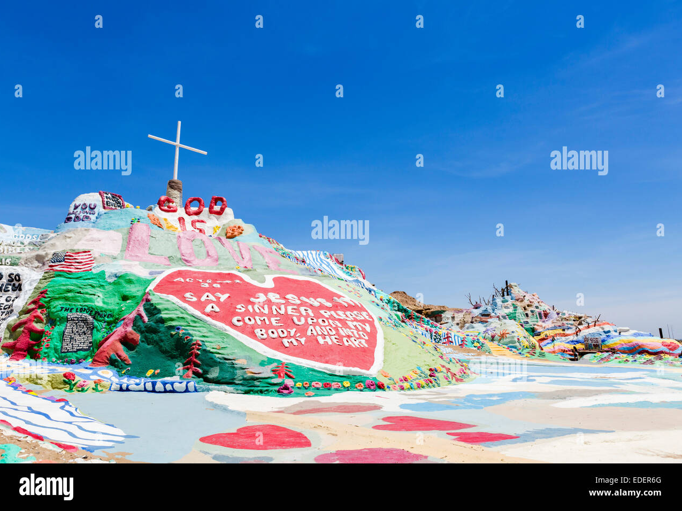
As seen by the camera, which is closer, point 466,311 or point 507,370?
point 507,370

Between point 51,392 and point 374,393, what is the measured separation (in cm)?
682

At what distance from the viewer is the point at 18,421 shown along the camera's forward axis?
6176 millimetres

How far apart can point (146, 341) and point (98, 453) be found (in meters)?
7.34

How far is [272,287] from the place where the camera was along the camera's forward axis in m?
14.6

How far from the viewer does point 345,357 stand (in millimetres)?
12210

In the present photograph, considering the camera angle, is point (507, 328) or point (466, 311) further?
point (466, 311)

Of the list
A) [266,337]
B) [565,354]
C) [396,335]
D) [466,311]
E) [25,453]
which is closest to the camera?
[25,453]

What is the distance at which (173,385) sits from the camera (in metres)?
10.1

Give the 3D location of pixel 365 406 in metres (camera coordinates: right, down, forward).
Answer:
(0.47, 2.97, 9.15)

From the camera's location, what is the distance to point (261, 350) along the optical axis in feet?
38.1

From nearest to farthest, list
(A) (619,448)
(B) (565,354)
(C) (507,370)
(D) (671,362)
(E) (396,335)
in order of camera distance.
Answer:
(A) (619,448) < (E) (396,335) < (C) (507,370) < (D) (671,362) < (B) (565,354)

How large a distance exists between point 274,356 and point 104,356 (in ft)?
14.6

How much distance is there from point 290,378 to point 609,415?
21.3ft

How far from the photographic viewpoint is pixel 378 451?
5422mm

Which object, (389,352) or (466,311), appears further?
(466,311)

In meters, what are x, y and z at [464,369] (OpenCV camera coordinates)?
(4.30, 3.98, 16.32)

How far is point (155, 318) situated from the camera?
1212 cm

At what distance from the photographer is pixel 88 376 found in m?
10.6

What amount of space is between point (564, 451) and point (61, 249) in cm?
1660

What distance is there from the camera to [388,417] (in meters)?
7.98

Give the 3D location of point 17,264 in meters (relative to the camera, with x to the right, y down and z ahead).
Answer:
(-10.92, 0.32, 15.74)

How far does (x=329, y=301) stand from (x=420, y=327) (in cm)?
1015
